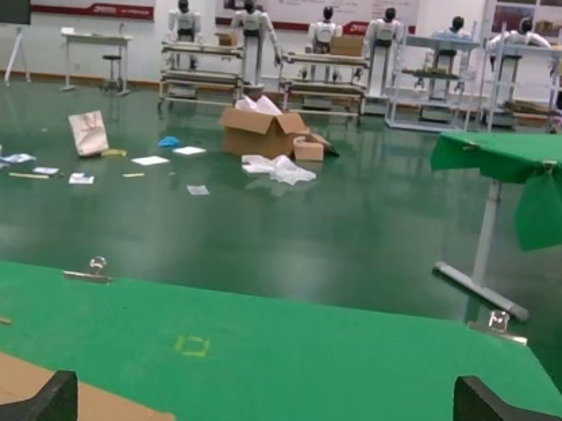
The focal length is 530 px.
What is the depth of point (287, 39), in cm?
715.2
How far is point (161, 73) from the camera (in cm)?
710.3
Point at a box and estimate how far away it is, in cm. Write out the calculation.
Position in the image: (253, 134)
Endpoints: (225, 130), (293, 137)
Apparent size = sqrt((293 - 225)^2 + (137 - 130)^2) = 68 px
Real size: about 59.5 cm
Depth = focal length * real size / apparent size = 530 * 59.5 / 68 = 463.8 cm
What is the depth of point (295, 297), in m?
2.41
